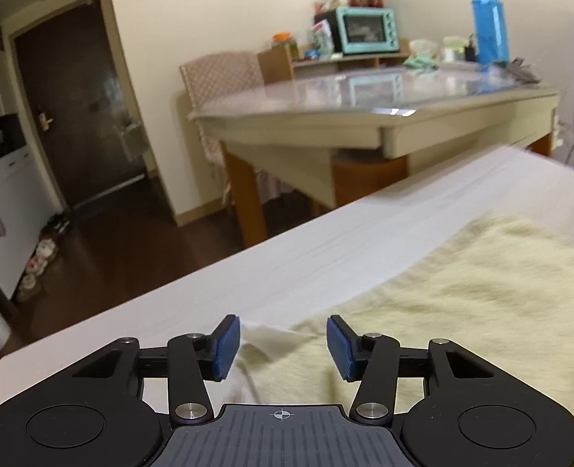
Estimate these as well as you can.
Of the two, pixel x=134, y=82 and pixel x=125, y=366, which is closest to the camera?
Pixel x=125, y=366

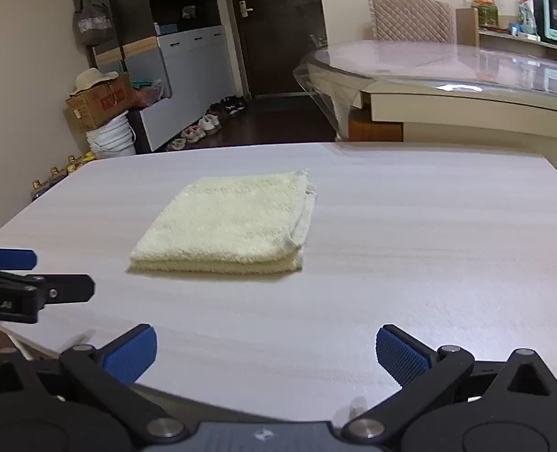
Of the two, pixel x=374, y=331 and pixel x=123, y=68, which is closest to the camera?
Pixel x=374, y=331

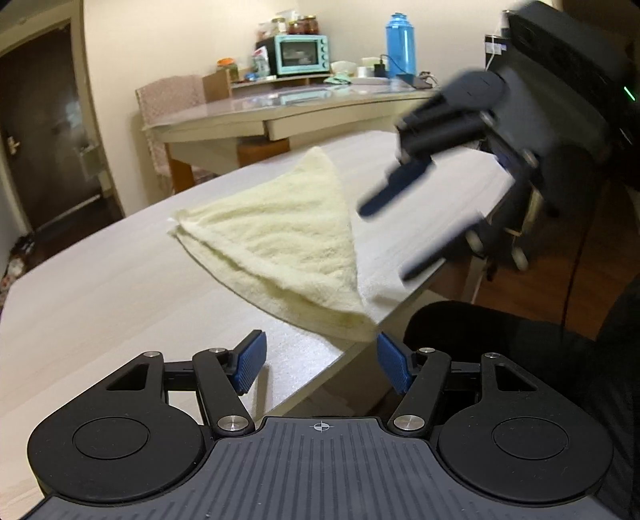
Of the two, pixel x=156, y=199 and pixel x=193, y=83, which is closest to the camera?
Pixel x=193, y=83

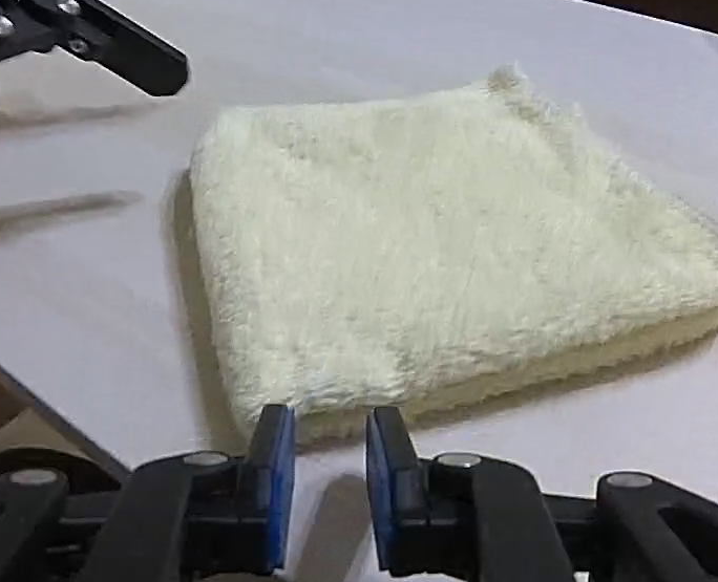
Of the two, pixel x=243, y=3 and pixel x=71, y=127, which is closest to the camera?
Pixel x=71, y=127

